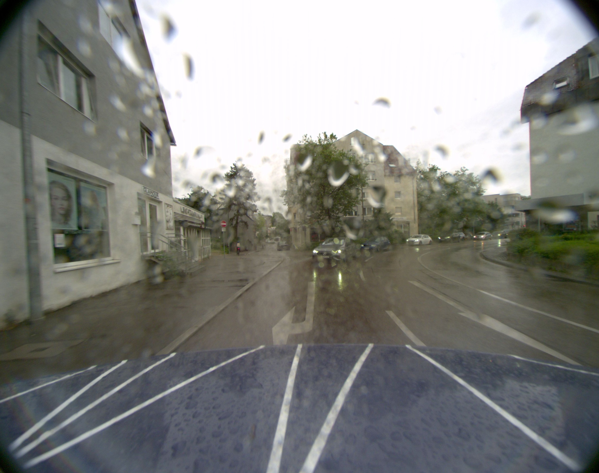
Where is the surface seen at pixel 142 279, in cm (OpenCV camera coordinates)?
(-592, 154, 788)

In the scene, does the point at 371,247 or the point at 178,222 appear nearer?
the point at 178,222

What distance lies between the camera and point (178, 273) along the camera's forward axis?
832 centimetres

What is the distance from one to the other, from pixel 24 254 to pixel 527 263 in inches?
659

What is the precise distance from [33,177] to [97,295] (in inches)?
123

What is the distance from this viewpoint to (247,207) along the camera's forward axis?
40.9 metres

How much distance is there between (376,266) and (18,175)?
40.9 feet

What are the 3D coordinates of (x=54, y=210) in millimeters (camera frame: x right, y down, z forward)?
(-5672, -666, 4850)

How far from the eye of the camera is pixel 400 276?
8730 mm

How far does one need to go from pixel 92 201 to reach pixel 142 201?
100 inches

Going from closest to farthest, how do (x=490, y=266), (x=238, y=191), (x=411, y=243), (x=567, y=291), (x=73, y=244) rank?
(x=73, y=244), (x=567, y=291), (x=490, y=266), (x=411, y=243), (x=238, y=191)

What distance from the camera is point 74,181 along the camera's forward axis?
5352 millimetres

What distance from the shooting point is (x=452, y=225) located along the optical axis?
142 feet

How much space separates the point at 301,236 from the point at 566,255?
26371 mm

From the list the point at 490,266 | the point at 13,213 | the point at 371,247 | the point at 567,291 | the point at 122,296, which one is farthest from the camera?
the point at 371,247

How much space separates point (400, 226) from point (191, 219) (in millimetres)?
36460

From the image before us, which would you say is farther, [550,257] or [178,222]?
[178,222]

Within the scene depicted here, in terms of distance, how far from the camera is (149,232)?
8688mm

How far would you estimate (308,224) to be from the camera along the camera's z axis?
90.8 ft

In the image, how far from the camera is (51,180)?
4892 millimetres

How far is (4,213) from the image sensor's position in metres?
3.70

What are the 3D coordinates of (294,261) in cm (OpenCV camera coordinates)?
(-41, 157, 1466)

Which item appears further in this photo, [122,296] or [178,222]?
[178,222]
